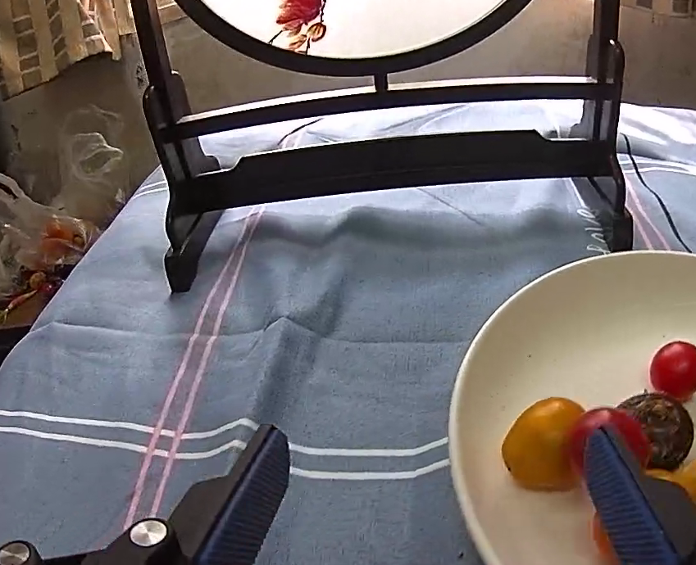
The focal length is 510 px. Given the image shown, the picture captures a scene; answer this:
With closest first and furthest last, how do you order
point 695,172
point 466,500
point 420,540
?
point 466,500, point 420,540, point 695,172

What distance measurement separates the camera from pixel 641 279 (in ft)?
0.863

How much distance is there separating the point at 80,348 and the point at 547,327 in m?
0.311

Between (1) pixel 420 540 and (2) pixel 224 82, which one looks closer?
(1) pixel 420 540

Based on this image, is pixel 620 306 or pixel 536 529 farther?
pixel 620 306

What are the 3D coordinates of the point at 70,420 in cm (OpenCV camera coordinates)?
(-17.9, 8.3, 27.7)

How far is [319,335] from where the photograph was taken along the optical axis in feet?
0.994

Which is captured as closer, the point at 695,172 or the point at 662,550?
the point at 662,550

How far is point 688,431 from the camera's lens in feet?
0.587

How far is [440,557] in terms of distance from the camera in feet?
0.609

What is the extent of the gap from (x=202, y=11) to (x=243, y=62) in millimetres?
801

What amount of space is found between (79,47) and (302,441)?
0.949m

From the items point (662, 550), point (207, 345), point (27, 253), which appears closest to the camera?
point (662, 550)

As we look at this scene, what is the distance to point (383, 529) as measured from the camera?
203 mm

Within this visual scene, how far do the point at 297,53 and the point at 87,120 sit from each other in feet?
3.108

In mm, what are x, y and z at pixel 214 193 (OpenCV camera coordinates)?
(-114, -74, 411)

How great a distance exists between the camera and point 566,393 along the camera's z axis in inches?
9.23

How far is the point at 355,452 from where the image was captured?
0.238m

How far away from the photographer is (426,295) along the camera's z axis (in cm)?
32.4

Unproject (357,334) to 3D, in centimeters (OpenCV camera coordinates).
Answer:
(0.5, 3.1, 30.5)

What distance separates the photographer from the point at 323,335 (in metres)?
0.304

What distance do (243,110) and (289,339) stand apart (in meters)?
0.186

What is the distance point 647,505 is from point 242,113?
365 mm
